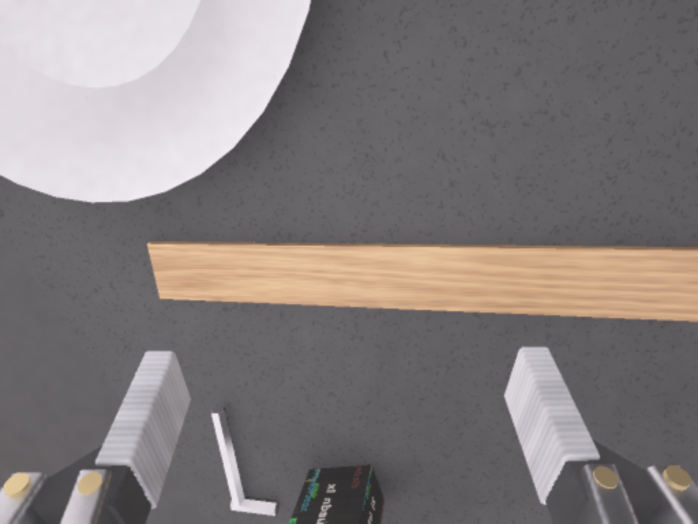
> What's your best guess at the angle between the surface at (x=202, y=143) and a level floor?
19°.
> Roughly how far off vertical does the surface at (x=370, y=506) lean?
1°.
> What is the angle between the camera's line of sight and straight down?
25°.
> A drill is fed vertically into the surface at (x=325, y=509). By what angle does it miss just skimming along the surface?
0°.
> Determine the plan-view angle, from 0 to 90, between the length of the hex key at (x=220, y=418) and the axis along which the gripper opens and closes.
85°.
